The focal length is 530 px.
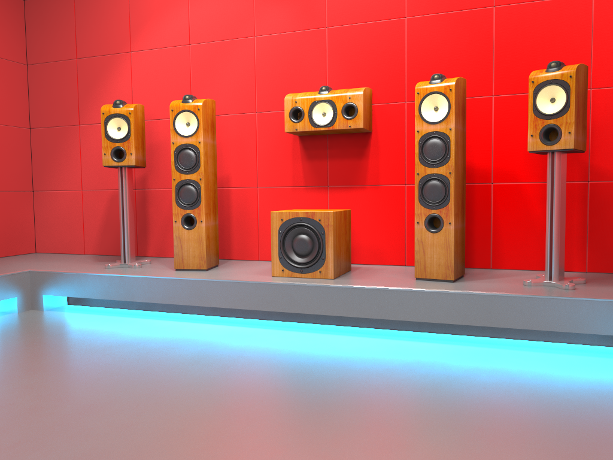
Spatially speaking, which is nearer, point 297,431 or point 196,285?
point 297,431

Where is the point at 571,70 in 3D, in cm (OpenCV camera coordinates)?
(119, -72, 239)

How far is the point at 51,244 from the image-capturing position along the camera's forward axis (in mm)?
4257

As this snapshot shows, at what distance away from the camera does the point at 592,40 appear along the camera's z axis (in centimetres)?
286

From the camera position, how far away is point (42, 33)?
4.14 m

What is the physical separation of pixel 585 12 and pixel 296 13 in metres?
1.68

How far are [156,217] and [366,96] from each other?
1780mm

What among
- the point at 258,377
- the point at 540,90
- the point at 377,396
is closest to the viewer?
the point at 377,396

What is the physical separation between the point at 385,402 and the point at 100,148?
10.2 ft

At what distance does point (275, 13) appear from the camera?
347cm

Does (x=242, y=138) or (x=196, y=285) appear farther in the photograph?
(x=242, y=138)

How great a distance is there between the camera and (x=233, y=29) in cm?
358

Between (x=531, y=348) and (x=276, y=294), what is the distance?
1231mm

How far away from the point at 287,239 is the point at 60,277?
145 centimetres

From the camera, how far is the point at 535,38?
116 inches

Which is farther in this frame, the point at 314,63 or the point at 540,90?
the point at 314,63

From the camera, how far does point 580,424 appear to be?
160 cm

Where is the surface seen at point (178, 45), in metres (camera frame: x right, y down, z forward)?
(-0.90, -1.29, 3.73)

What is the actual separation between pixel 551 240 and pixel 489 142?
2.52ft

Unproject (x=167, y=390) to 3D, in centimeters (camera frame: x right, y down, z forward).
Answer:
(-50, 58, 192)

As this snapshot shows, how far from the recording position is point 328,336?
8.61 feet

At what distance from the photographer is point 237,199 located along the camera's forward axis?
3654 mm

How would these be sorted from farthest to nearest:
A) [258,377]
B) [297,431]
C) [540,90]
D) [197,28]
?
[197,28], [540,90], [258,377], [297,431]
